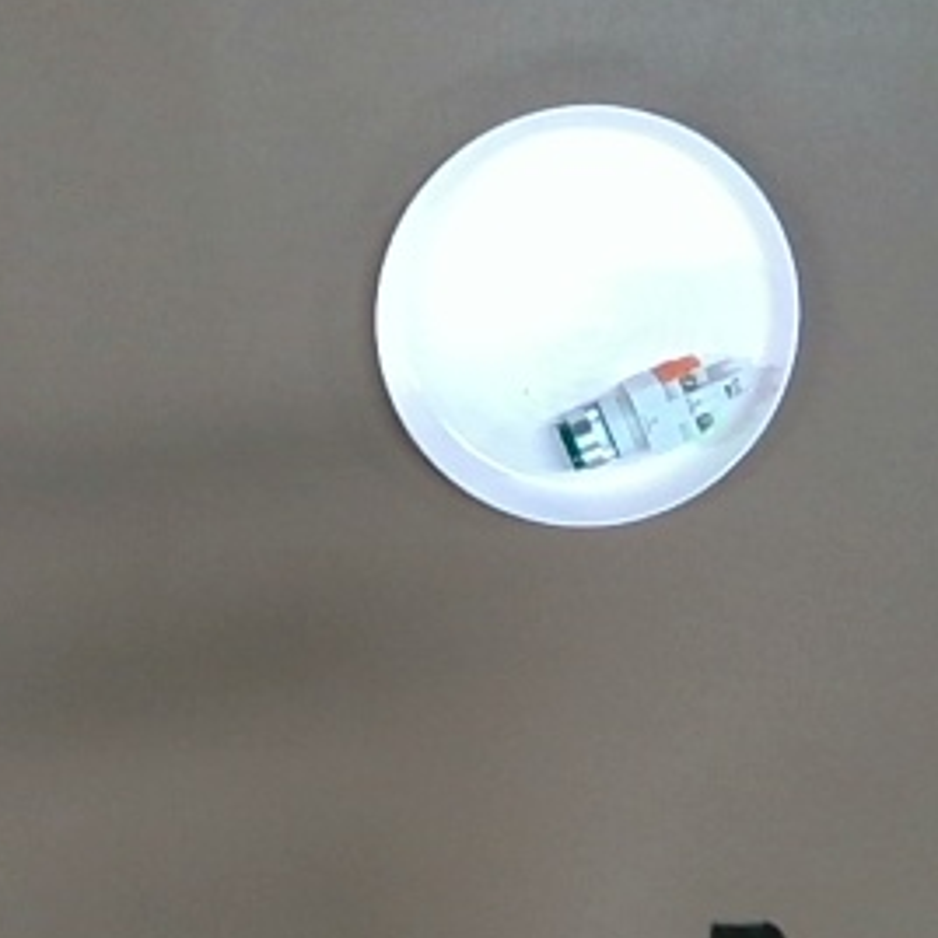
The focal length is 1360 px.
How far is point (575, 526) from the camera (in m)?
0.63
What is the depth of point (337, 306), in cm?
61.7
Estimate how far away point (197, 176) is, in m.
0.61
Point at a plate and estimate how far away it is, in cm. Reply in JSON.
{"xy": [551, 264], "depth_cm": 60.3}
